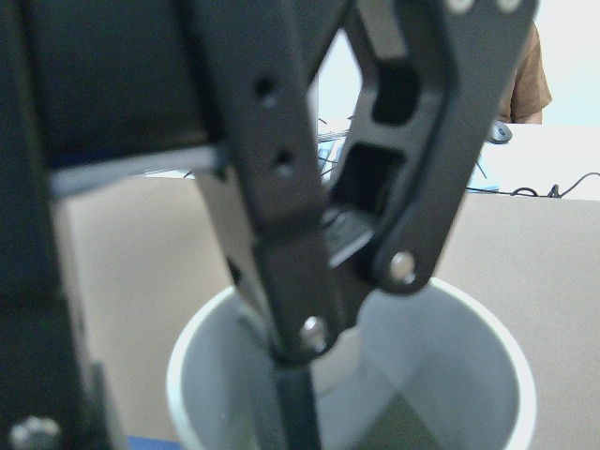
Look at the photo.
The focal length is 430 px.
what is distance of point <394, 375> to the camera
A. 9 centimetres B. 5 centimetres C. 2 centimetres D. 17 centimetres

D. 17 centimetres

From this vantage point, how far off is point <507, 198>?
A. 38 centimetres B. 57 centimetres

B. 57 centimetres

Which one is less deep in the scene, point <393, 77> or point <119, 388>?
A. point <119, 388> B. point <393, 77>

B. point <393, 77>

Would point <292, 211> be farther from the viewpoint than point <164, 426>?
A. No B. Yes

A. No

